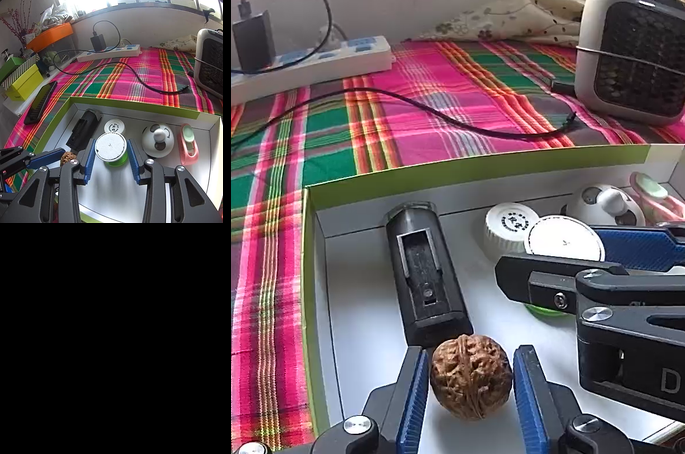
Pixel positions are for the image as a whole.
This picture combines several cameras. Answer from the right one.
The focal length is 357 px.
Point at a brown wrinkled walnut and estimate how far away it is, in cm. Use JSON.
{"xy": [471, 377], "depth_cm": 10.9}
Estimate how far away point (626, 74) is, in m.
0.256
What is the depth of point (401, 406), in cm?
8.6
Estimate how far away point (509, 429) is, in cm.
12.2
